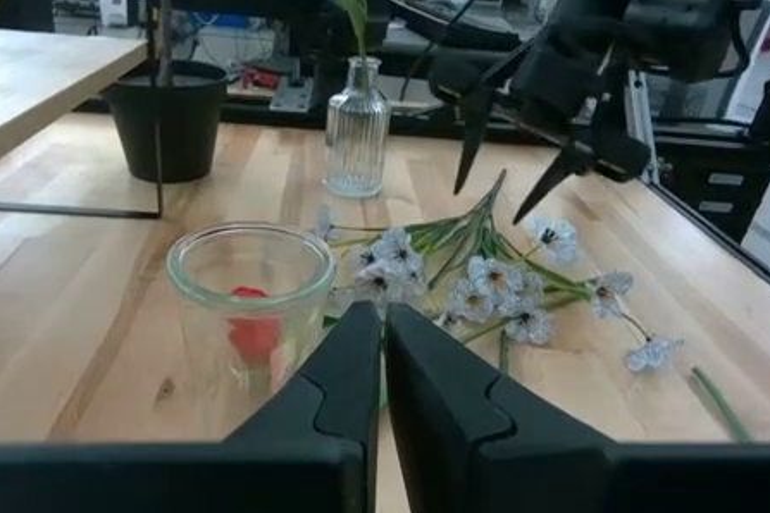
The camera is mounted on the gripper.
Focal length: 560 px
Operator: Need the vase at 359,111's length.
Robot: 5.1 inches
Operator: how wide would u say the vase at 359,111 is
Robot: 2.2 inches
Operator: In terms of depth, which comes first from the camera: the green stem at 715,396 or the vase at 359,111?
Robot: the green stem
